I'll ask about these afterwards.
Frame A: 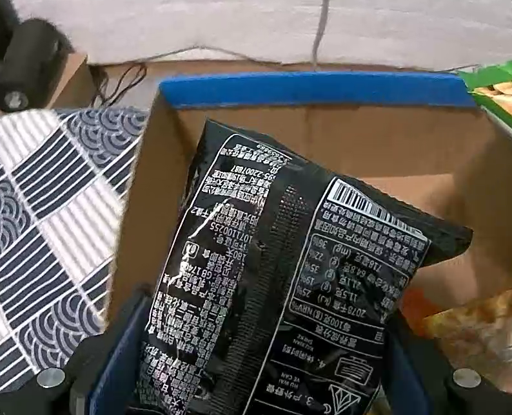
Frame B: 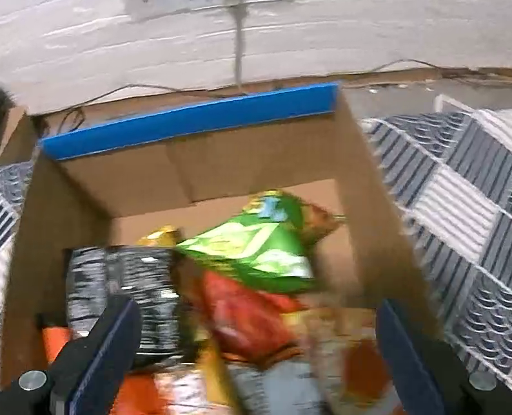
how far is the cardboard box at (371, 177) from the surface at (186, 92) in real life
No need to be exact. 0.78 m
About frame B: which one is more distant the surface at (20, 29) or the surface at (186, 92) The surface at (186, 92)
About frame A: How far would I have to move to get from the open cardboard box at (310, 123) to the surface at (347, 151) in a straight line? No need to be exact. 0.04 m
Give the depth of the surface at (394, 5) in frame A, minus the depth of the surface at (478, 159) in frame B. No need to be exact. 0.36 m
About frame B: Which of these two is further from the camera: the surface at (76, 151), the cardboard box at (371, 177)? The surface at (76, 151)
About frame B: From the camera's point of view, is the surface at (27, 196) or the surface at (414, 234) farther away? The surface at (414, 234)
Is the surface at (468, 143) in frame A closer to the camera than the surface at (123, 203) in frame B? Yes
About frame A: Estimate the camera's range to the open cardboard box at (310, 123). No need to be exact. 0.26 m
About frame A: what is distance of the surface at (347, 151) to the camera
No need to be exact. 0.29 m
